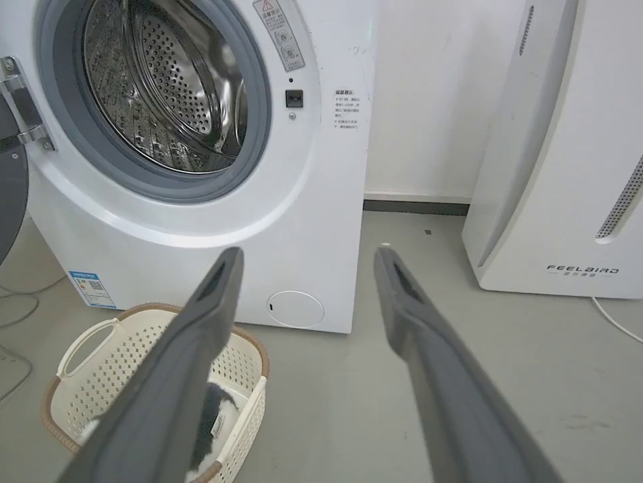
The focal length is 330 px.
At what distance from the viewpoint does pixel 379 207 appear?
107.2 centimetres

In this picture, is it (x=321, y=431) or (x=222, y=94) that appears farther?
(x=222, y=94)

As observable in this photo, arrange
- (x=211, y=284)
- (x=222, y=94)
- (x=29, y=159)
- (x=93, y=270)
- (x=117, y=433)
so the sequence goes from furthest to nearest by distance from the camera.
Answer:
(x=222, y=94)
(x=93, y=270)
(x=29, y=159)
(x=211, y=284)
(x=117, y=433)

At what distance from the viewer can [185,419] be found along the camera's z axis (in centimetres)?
6.5

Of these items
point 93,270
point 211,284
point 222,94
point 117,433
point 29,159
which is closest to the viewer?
point 117,433

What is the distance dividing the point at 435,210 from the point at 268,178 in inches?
28.14

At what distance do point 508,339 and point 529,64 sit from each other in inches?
20.62

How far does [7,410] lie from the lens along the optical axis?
1.844ft

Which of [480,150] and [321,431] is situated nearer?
[321,431]

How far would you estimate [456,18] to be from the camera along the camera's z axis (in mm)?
747

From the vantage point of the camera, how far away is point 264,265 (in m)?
0.577

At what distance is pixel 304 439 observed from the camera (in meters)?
0.546

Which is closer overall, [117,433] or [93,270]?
[117,433]

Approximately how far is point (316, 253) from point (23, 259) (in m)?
0.956

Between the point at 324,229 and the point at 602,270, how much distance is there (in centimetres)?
61.6

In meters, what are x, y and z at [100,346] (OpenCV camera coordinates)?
(-0.368, 0.174, 0.521)

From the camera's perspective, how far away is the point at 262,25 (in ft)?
1.214

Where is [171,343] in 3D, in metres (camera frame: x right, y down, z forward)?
(-0.034, 0.023, 0.073)

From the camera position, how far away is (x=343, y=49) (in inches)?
14.21

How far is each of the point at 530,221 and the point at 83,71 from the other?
0.822 m

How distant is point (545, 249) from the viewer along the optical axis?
27.03 inches

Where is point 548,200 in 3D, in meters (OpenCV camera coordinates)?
(0.411, -0.075, 0.612)

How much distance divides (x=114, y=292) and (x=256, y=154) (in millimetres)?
474
